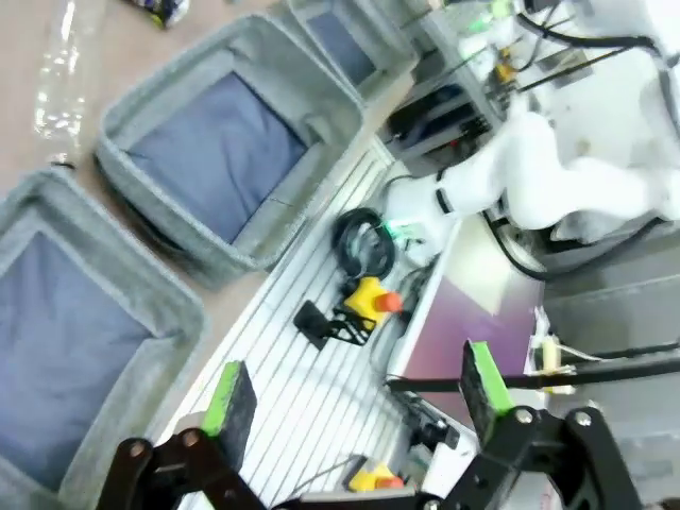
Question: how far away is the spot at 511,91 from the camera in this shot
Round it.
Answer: The camera is 182 centimetres from the spot at 511,91.

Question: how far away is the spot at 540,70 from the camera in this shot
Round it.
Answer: The camera is 203 centimetres from the spot at 540,70.

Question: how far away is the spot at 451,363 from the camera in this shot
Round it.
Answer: The camera is 82 centimetres from the spot at 451,363.

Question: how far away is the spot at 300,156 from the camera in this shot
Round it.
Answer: The camera is 54 centimetres from the spot at 300,156.

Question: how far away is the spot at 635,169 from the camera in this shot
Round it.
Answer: The camera is 51 centimetres from the spot at 635,169.

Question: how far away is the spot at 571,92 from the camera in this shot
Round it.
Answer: The camera is 256 centimetres from the spot at 571,92.

